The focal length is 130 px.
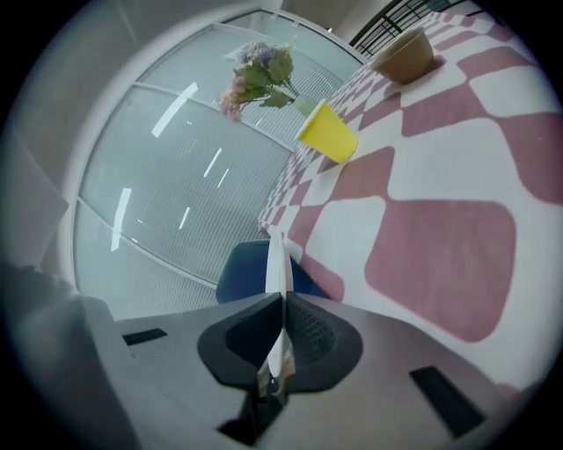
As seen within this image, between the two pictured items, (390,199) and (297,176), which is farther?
(297,176)

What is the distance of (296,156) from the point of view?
0.658m

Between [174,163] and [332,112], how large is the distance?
1027 mm

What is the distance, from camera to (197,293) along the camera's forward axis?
33.34 inches

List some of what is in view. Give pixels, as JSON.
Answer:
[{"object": "plate", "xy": [277, 269]}]

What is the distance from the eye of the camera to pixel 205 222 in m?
0.821

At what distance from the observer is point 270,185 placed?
899mm

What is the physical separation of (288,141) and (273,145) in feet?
0.403

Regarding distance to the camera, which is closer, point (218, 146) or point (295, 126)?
point (218, 146)

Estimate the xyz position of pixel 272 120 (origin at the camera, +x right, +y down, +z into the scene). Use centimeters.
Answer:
(-9.2, -77.5, 82.5)

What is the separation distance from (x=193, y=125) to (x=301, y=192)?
100.0 centimetres

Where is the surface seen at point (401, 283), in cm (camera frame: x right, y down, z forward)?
(7.1, 3.4, 6.3)

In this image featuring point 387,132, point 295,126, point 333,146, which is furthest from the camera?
point 295,126

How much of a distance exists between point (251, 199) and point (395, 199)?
86.6 centimetres

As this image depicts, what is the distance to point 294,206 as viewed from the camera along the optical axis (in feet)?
1.040

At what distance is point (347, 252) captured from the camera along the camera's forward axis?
0.115 metres

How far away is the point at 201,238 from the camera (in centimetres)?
82.6

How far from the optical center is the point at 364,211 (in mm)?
117
